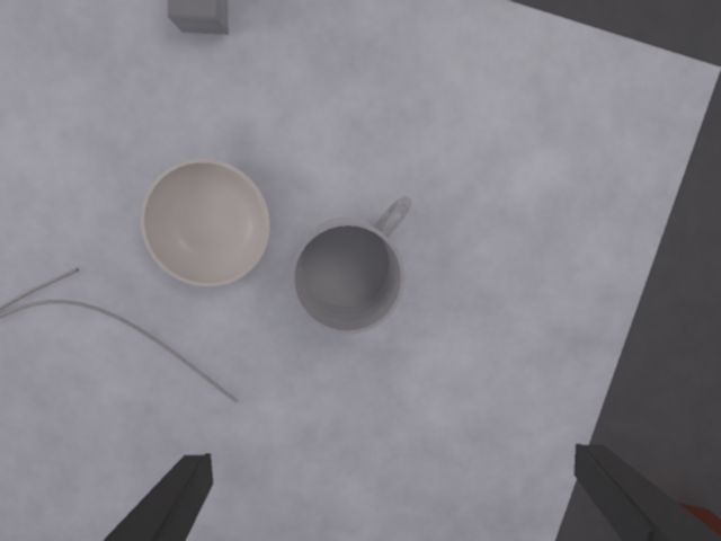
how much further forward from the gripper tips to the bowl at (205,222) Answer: 30.5 centimeters
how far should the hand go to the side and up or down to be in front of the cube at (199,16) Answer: left by 13.4 centimeters, up by 20.6 centimeters
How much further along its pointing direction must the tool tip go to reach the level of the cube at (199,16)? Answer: 27.6 centimeters
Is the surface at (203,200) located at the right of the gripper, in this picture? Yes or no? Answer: no
